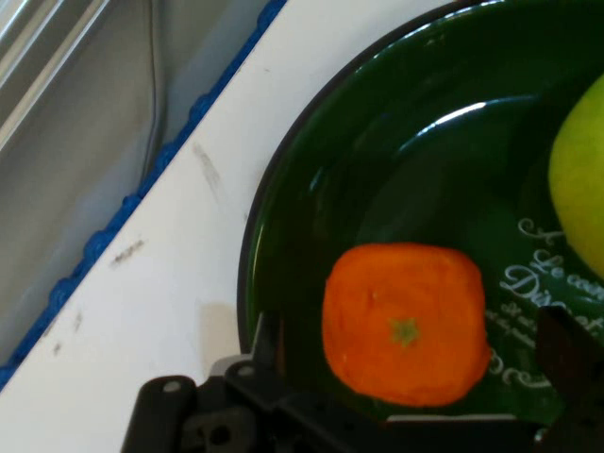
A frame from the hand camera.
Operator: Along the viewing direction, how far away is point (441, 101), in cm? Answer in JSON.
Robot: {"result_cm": 23}
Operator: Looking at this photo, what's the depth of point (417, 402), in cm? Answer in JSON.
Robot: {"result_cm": 19}
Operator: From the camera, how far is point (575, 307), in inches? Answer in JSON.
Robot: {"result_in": 9}
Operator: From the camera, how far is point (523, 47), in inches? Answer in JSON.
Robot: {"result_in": 9}
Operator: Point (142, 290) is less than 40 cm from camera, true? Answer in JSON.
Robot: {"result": true}
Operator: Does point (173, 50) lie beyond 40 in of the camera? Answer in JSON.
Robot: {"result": false}
